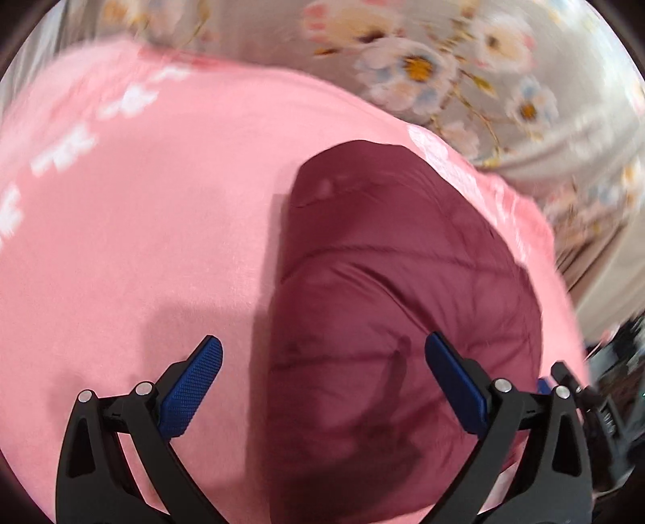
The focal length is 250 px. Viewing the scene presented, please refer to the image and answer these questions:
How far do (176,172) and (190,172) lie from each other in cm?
1.6

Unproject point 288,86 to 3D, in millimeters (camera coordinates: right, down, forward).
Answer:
(-61, -325, 372)

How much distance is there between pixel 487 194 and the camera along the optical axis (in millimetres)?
503

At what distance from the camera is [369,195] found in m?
0.158

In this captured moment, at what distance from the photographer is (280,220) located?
225mm

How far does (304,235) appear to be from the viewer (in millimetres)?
162

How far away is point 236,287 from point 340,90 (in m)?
0.488

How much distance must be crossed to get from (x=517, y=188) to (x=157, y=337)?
0.816 meters

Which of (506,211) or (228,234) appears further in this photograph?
(506,211)

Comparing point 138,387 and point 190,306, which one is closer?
point 138,387

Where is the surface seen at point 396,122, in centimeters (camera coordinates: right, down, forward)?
(16.5, -30.8, 47.1)

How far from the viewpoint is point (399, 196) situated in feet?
0.514

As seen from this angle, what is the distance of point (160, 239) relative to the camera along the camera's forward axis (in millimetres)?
171

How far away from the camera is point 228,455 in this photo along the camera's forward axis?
0.352 ft

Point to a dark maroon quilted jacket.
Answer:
(403, 302)

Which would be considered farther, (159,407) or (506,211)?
(506,211)

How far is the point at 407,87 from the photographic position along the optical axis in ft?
1.372

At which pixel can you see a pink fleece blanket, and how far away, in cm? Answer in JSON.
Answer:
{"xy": [141, 242], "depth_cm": 16.3}

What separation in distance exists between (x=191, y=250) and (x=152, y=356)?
87 mm
